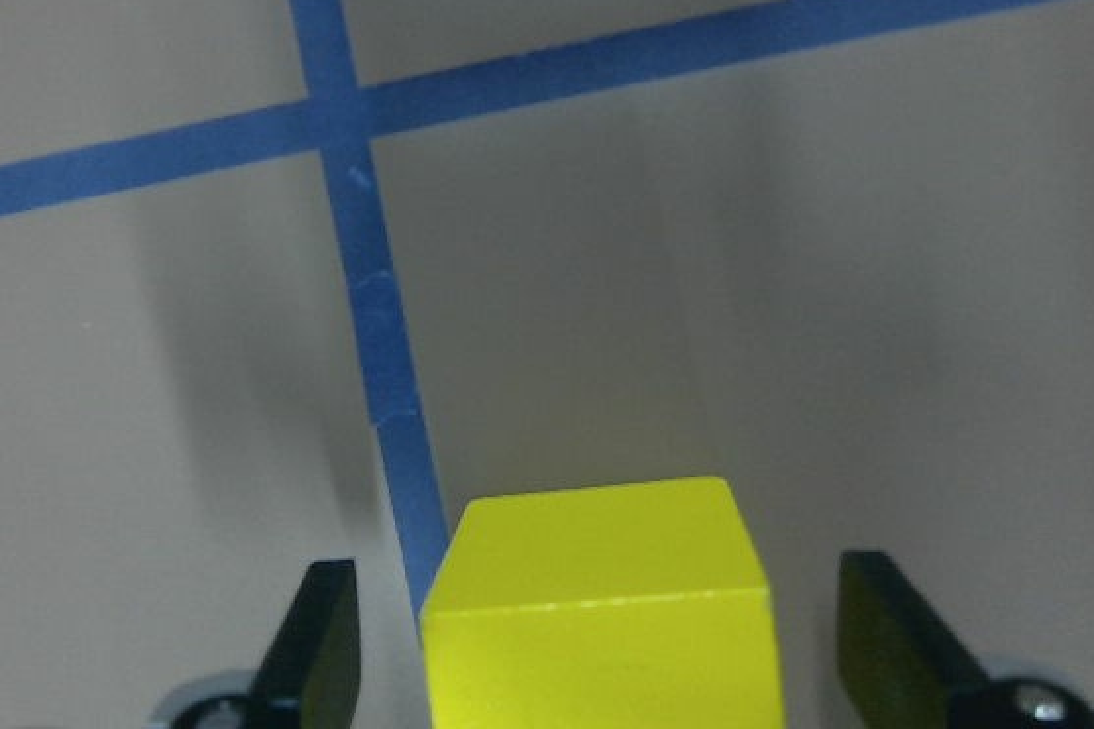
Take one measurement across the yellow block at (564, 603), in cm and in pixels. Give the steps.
Physical size ≈ 4.8 cm
Edges: (427, 603), (768, 603)
Apparent size = 768 - 427 = 341 px
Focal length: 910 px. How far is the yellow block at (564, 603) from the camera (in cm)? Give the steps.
Distance = focal length * physical size / apparent size = 910 * 4.8 / 341 = 12.8 cm
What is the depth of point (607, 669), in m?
0.126
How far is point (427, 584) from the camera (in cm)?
17.9
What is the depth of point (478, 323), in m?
0.175
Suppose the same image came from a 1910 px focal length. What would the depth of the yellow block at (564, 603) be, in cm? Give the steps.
Distance = focal length * physical size / apparent size = 1910 * 4.8 / 341 = 26.9 cm
